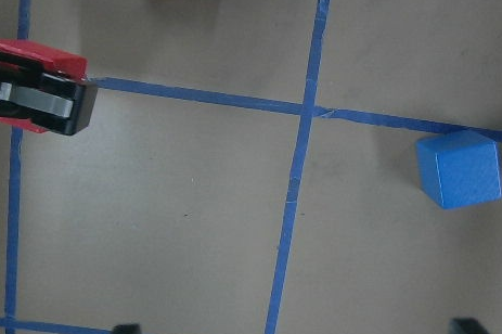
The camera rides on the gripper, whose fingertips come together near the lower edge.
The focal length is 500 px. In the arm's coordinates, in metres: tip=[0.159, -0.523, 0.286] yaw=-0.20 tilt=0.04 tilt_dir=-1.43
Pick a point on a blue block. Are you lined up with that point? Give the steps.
Blue block: at (459, 162)
Going straight down, the gripper lands at: (264, 166)
Error right in the picture ≈ 0.152 m
Error up in the picture ≈ 0.008 m
Picture right, in the arm's axes = (cos(yaw), sin(yaw)) = (cos(-0.20), sin(-0.20)) = (0.980, -0.199)
Picture up, in the arm's axes = (-sin(yaw), cos(yaw)) = (0.199, 0.980)
Move = error right · picture right + error up · picture up = 0.152 · (0.980, -0.199) + 0.008 · (0.199, 0.980) = (0.151, -0.022) m
Goal = tip + move = (0.159, -0.523) + (0.151, -0.022) = (0.310, -0.545) m
Length of the move = √(0.151² + (-0.022)²) = 0.153 m
Lined up (within 0.02 m)? 0.153 ≥ 0.02, so no
